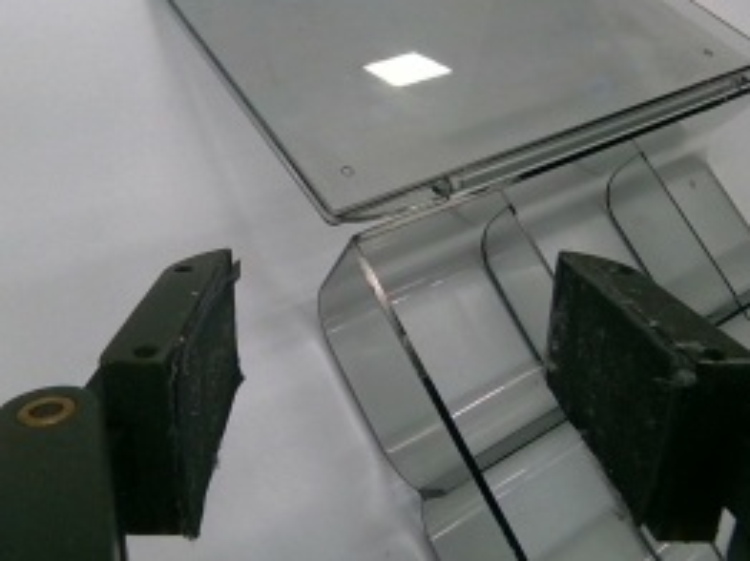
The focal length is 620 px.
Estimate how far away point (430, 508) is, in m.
0.158
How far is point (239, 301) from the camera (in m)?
0.177
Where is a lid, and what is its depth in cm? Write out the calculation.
Location: (430, 67)
Edges: (235, 92), (742, 35)
Size in pixels = √((742 − 235)² + (92 − 35)²) = 510 px
True size ≈ 18.3 cm
Distance from the camera = focal length × true size ÷ size in pixels = 620 × 18.3 ÷ 510 = 22.2 cm
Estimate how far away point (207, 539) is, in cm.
15.4
